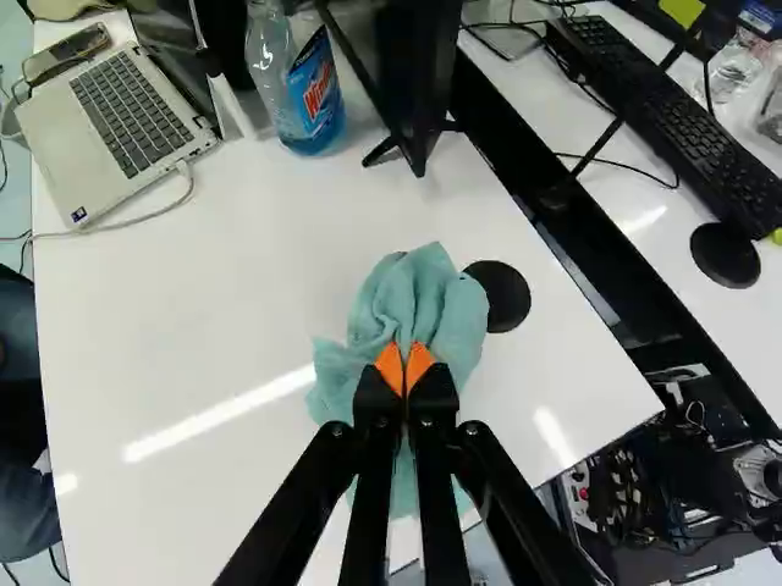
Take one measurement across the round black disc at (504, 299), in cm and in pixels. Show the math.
Physical span ≈ 8.4 cm
Edges: (488, 261), (515, 326)
Span in pixels = sqrt((515 - 488)^2 + (326 - 261)^2) = 70 px
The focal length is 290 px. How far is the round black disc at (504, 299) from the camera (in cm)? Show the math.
Depth = focal length * physical span / span in pixels = 290 * 8.4 / 70 = 34.8 cm
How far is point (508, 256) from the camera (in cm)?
36.0
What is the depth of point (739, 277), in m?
0.340
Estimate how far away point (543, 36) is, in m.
0.470
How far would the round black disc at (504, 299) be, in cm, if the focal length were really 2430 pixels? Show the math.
Depth = focal length * physical span / span in pixels = 2430 * 8.4 / 70 = 291.6 cm
